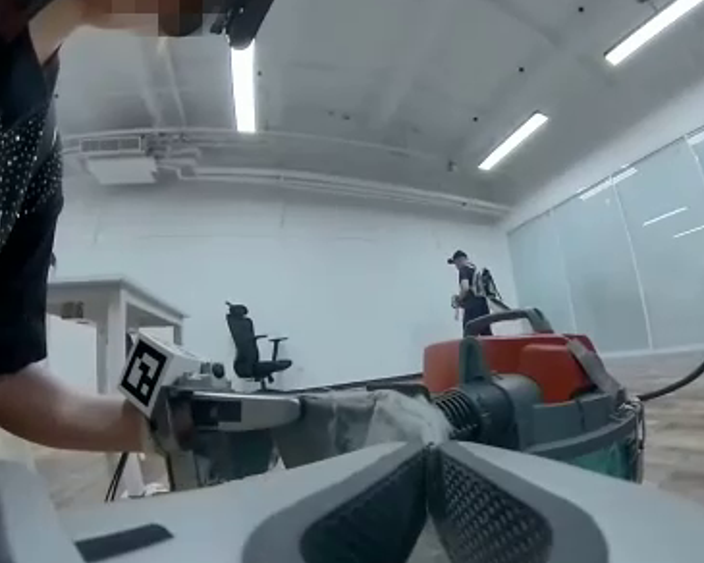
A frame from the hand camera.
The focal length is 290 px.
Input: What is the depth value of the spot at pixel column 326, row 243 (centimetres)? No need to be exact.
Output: 451 centimetres
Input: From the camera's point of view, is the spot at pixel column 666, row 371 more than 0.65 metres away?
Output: yes
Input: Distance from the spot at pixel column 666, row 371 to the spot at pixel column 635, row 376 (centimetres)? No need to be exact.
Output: 30 centimetres
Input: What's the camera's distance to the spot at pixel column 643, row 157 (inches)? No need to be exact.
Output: 94 inches
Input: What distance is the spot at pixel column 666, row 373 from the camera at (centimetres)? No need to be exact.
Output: 133 centimetres
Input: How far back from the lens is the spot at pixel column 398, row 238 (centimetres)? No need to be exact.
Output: 474 centimetres
